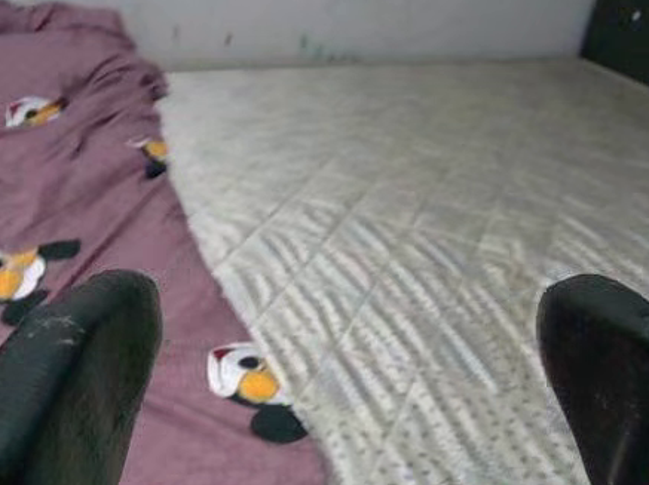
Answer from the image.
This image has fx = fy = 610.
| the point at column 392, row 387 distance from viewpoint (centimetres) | 61.1 |
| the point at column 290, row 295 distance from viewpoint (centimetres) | 71.9 |
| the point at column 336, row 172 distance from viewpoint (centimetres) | 99.6 |
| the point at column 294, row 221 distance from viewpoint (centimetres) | 85.9 |
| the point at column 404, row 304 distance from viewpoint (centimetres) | 72.3 |
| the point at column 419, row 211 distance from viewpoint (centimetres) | 91.7 |
